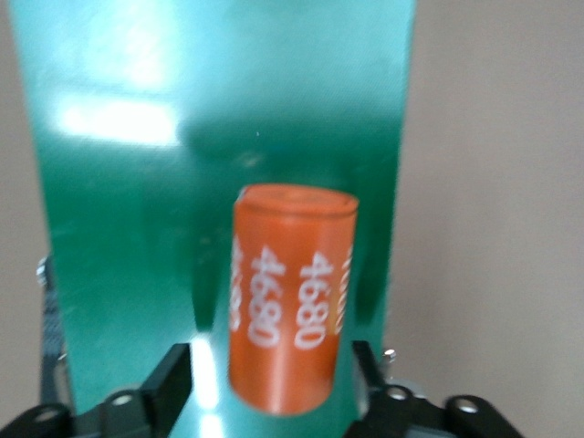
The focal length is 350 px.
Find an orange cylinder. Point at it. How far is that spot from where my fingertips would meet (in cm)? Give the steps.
Where the fingertips would meet: at (272, 356), depth: about 16.4 cm
Orange cylinder: at (290, 306), depth: about 12.0 cm
Forward = object depth - fingertip depth = 12.0 - 16.4 = -4.4 cm
Right of the fingertips: about 0.9 cm
Down from the fingertips: about -3.4 cm
Straight-line distance = sqrt(forward^2 + right^2 + down^2) = sqrt((-4.4)^2 + 0.9^2 + (-3.4)^2) = 5.6 cm
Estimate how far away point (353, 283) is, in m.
0.16
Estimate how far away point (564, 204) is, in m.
0.23
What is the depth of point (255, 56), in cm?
13.6
